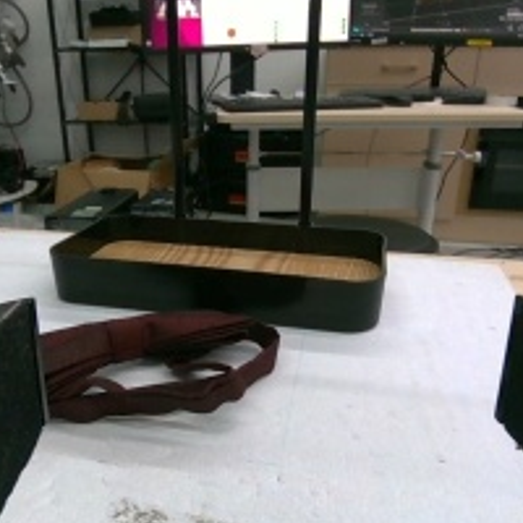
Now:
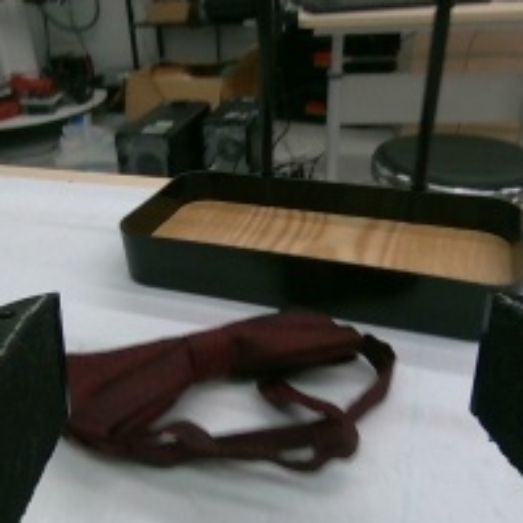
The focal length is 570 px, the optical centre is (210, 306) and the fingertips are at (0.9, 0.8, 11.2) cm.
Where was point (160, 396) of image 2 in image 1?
[83, 361]
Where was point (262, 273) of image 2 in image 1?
[176, 289]
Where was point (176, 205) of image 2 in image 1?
[101, 243]
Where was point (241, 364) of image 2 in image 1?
[151, 343]
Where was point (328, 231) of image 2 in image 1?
[232, 259]
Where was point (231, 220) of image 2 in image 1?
[150, 253]
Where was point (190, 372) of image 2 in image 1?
[108, 347]
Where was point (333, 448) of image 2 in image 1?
[225, 392]
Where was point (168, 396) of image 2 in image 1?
[89, 364]
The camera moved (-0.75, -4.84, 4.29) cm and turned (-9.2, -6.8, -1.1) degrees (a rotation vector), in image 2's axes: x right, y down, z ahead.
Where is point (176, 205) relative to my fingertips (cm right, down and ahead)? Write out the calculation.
Same point in image 1: (101, 243)
Lens distortion: small
Without the rotation = (101, 243) rotated by (9.2, 6.8, 1.1) degrees = (170, 148)
Shift in y = 148 - 205 = -57 px
Pixels from centre = 148 - 306 = -158 px
Depth = (focal length * move down - pixels from centre * move ahead) / shift = (570 * (-4.84) - (-158) * 4.29) / (-57) = (-2758.8 - (-677.82)) / (-57) = -2080.98 / (-57) = 36.5 cm
Right of the camera = (x - centre x) * depth / focal length = (176 - 210) * 36.5 / 570 = -2.2 cm
Down from the camera = (y - centre y) * depth / focal length = (205 - 306) * 36.5 / 570 = -6.5 cm
From the fingertips = (right, down, depth) - fingertips = (-2.2, -6.5, 36.5) - (0.9, 0.8, 11.2) = (-3.1, -7.3, 25.3) cm
Is that point where the fingertips would close? no
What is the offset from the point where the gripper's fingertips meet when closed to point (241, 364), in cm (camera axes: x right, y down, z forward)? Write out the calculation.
Same point in image 1: (151, 343)
Lens distortion: small
Without the rotation = (151, 343) rotated by (9.2, 6.8, 1.1) degrees = (219, 251)
Shift in y = 251 - 364 = -113 px
Pixels from centre = 251 - 306 = -55 px
Depth = (focal length * move down - pixels from centre * move ahead) / shift = (570 * (-4.84) - (-55) * 4.29) / (-113) = (-2758.8 - (-235.95)) / (-113) = -2522.85 / (-113) = 22.3 cm
Right of the camera = (x - centre x) * depth / focal length = (241 - 210) * 22.3 / 570 = 1.2 cm
Down from the camera = (y - centre y) * depth / focal length = (364 - 306) * 22.3 / 570 = 2.3 cm
From the fingertips = (right, down, depth) - fingertips = (1.2, 2.3, 22.3) - (0.9, 0.8, 11.2) = (0.3, 1.5, 11.1) cm
Is that point where the fingertips would close? no
